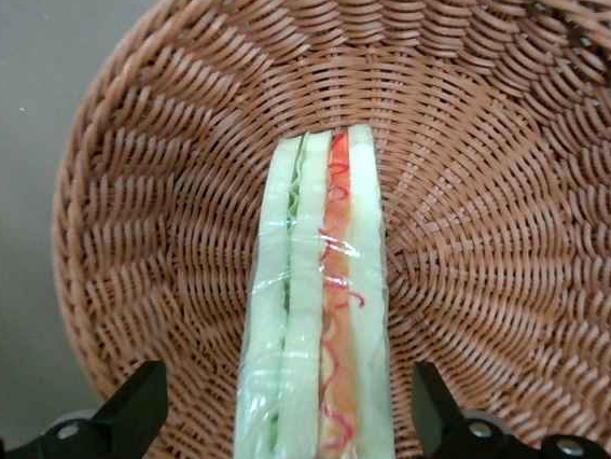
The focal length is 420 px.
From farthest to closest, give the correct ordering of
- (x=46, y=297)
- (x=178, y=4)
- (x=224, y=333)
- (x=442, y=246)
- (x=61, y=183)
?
(x=46, y=297) > (x=224, y=333) > (x=442, y=246) > (x=61, y=183) > (x=178, y=4)

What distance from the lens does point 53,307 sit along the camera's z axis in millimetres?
269

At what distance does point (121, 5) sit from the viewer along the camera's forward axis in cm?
22.9

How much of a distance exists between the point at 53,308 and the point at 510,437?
0.883 feet

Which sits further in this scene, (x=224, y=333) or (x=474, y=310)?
(x=224, y=333)

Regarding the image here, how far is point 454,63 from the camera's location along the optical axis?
0.652 ft

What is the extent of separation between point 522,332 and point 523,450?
0.14 meters

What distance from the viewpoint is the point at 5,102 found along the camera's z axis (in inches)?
9.75

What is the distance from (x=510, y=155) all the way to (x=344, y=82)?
0.297ft

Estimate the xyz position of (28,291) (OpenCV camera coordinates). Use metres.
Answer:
(-0.174, 0.039, 0.269)

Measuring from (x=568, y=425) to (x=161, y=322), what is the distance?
220 millimetres

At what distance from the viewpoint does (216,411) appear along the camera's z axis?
23.9 cm

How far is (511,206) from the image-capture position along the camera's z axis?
208 millimetres

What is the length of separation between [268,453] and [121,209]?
141mm

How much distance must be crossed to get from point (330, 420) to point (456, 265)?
0.12m

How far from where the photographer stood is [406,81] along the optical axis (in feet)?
0.67

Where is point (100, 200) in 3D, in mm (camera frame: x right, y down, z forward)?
(-97, -14, 203)

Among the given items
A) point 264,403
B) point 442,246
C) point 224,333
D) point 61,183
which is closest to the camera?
point 264,403

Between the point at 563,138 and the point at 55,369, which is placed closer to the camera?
the point at 563,138

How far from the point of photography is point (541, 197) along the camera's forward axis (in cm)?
20.6

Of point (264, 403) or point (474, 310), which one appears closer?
point (264, 403)

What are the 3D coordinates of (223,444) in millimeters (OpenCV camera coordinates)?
(-45, 119, 232)

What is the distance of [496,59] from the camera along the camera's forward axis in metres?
0.19
